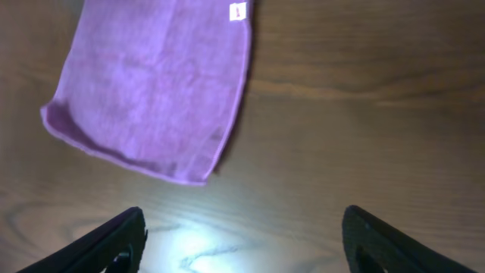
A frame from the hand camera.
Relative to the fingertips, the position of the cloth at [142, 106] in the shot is higher.
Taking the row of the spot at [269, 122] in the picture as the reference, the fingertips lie below it.
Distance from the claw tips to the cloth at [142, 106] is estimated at 31 centimetres.
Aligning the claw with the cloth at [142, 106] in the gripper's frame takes 14 centimetres left and 4 centimetres down.
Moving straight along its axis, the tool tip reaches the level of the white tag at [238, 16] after 30 centimetres.
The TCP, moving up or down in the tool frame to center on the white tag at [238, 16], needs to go 8 centimetres up.
